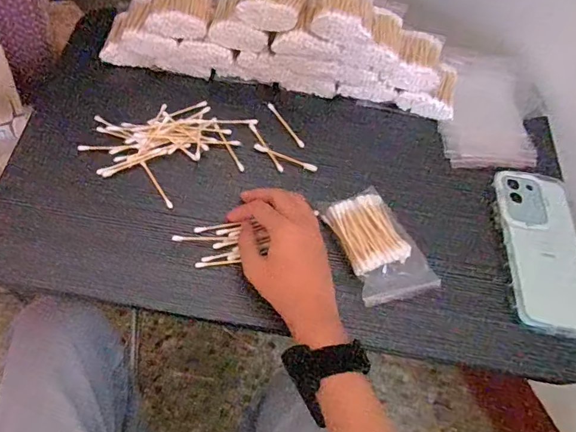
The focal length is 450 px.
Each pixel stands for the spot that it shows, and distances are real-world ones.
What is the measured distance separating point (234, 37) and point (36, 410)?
442mm

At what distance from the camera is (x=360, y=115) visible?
540 millimetres

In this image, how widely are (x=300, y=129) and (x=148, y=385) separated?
1.844 feet

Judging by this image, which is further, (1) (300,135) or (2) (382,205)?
(1) (300,135)

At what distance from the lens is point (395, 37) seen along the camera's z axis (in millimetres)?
498

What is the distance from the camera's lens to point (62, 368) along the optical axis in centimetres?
45.7

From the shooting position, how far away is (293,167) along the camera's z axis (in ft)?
1.593

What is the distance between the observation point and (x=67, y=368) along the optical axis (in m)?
0.459

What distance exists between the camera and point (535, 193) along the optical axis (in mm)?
505

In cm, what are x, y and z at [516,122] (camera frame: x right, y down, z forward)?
(25.7, -10.8, 56.3)

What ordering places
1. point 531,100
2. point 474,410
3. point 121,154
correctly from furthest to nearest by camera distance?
point 474,410 > point 531,100 > point 121,154

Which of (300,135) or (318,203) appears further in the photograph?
(300,135)

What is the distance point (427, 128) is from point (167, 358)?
60.2 centimetres

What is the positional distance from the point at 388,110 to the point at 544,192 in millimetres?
180

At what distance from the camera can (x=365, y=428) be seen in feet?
1.041

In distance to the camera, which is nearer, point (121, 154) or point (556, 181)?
point (121, 154)

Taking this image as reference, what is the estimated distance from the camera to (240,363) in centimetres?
84.6

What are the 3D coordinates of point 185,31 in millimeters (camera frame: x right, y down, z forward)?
(-112, -199, 474)

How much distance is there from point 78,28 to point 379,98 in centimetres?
37.6

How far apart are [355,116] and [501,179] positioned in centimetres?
16.5

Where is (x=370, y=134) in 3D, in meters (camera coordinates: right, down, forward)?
(0.090, -0.092, 0.530)

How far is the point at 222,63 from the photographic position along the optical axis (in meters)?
0.505

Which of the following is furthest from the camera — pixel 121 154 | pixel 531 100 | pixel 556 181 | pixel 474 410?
pixel 474 410
